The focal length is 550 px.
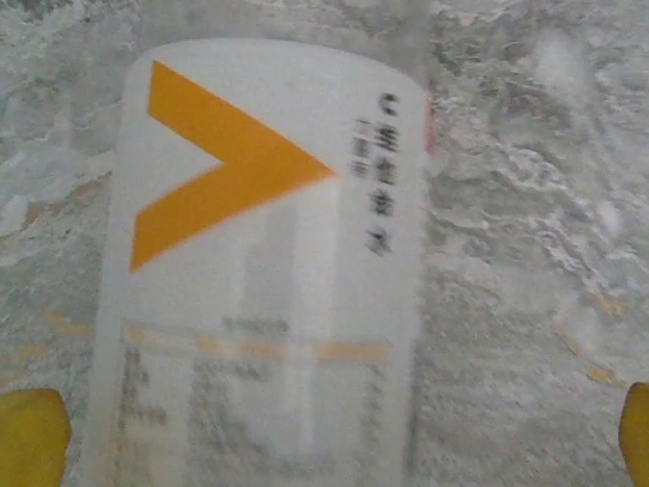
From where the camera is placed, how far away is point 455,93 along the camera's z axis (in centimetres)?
15.8

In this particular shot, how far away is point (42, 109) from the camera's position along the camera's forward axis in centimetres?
15.4

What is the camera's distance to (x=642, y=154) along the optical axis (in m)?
0.160

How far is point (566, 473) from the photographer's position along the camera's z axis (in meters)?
0.158

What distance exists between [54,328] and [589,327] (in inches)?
5.92

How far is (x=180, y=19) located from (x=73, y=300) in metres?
0.085

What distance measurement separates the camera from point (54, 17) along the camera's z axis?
154 mm

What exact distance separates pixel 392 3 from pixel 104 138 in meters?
0.091

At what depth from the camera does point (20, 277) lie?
6.04 inches

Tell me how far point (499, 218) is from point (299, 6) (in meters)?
0.084

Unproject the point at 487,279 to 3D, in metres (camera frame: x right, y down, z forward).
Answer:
(0.047, 0.010, 0.158)

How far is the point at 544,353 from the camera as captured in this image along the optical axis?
158 millimetres

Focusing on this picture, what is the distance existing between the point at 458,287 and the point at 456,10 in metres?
0.081

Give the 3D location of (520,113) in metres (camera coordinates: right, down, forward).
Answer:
(0.057, -0.038, 0.158)

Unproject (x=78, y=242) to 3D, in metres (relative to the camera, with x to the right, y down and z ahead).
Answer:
(-0.068, 0.000, 0.154)

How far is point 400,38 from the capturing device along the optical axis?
0.158 meters

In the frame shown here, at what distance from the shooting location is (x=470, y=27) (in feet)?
0.519

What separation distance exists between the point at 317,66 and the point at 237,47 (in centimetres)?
1.4
